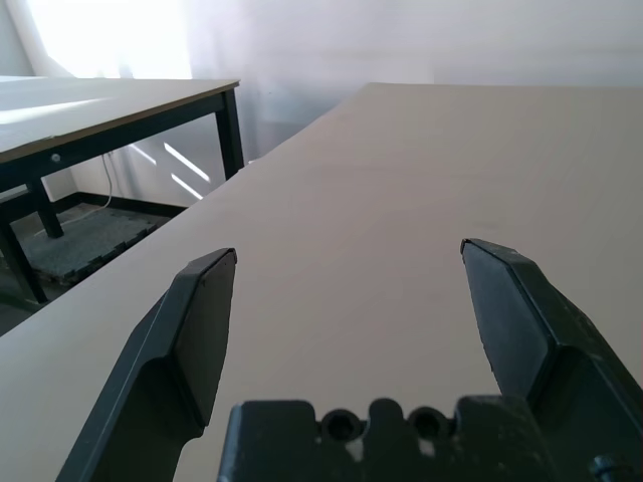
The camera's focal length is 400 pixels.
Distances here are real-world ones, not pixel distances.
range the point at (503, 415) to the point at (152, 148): 87.9 inches.
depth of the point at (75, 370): 9.4 inches.
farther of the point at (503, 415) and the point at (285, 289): The point at (285, 289).
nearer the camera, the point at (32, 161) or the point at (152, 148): The point at (32, 161).
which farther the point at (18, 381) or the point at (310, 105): The point at (310, 105).
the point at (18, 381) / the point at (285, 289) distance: 6.8 inches.
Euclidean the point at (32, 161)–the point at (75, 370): 26.8 inches.
